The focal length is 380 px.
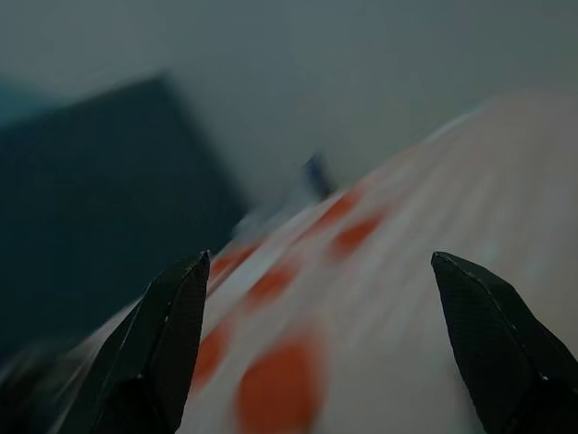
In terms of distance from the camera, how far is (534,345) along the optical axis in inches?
2.82

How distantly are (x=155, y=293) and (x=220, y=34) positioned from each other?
3.235 feet

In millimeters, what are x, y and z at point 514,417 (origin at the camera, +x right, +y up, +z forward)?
(45, -40, 74)

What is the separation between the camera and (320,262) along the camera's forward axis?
288 mm

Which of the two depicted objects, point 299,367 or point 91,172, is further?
point 91,172

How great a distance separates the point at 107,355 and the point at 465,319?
0.082 metres

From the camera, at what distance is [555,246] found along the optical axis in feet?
0.540

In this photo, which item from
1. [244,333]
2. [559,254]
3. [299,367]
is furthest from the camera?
[244,333]

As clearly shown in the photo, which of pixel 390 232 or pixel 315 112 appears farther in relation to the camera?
pixel 315 112

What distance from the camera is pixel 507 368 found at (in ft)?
0.250

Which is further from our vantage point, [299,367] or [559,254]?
[299,367]

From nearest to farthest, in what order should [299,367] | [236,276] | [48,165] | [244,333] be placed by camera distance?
[299,367]
[244,333]
[236,276]
[48,165]

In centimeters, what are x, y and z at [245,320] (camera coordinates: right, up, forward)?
(-3.2, -7.6, 27.7)

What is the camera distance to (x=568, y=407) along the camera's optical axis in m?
0.065

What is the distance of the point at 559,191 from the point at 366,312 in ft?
0.403

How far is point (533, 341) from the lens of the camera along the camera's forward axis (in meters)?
0.073

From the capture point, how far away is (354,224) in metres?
0.309

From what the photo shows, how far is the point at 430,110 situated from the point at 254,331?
0.761m

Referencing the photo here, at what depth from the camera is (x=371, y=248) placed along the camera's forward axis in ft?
0.852

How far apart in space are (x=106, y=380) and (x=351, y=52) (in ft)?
2.958

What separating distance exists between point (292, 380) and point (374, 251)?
0.100 meters

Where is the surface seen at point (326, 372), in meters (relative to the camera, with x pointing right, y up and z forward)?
(0.019, -0.079, 0.191)

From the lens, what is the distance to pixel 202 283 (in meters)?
0.106
